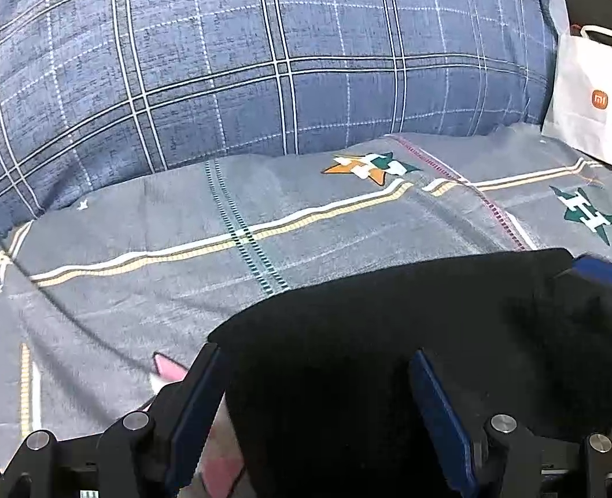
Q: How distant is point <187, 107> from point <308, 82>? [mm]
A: 137
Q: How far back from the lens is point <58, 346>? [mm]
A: 186
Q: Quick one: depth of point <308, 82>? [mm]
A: 376
